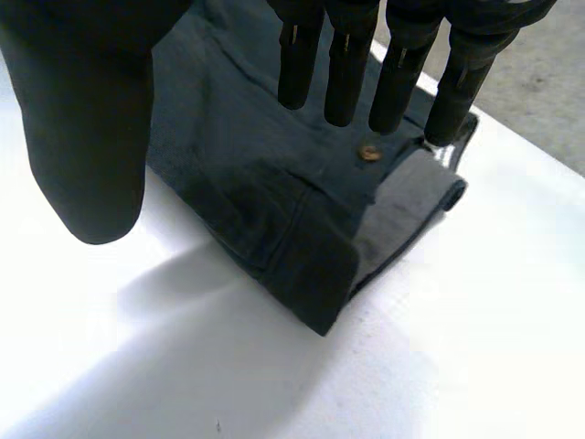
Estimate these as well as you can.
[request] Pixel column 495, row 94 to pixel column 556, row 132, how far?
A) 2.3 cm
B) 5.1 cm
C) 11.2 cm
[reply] C
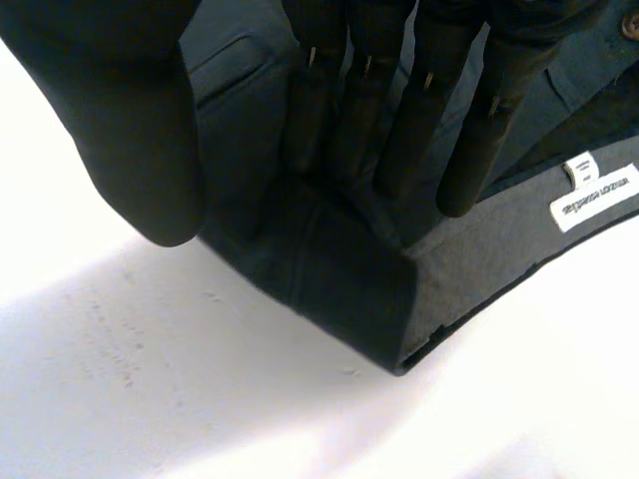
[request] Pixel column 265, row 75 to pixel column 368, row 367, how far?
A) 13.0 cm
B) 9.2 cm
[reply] A
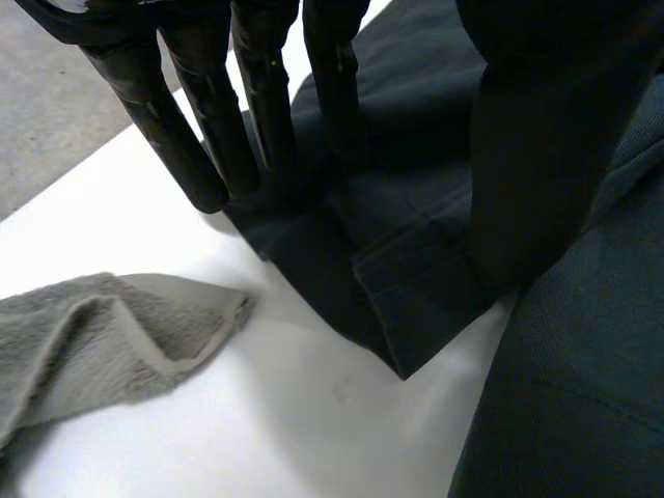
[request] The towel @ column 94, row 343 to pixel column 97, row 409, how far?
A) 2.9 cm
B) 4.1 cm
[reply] A
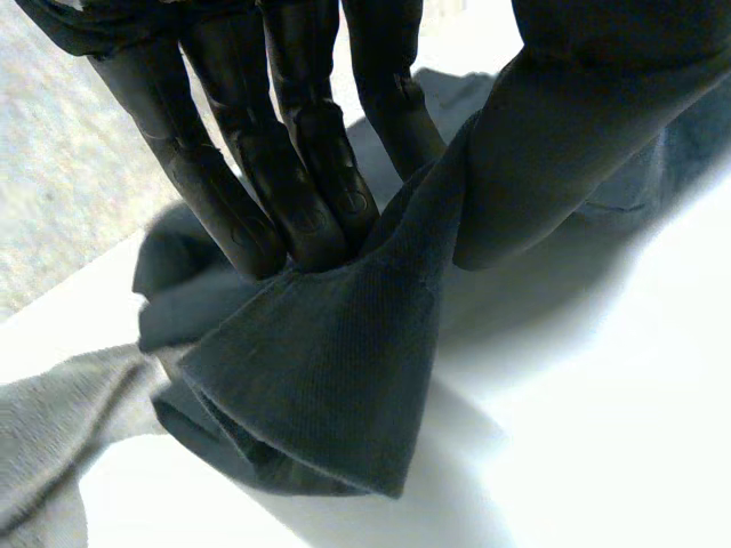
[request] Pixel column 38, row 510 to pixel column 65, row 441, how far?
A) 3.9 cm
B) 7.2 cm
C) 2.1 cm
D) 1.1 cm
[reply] A
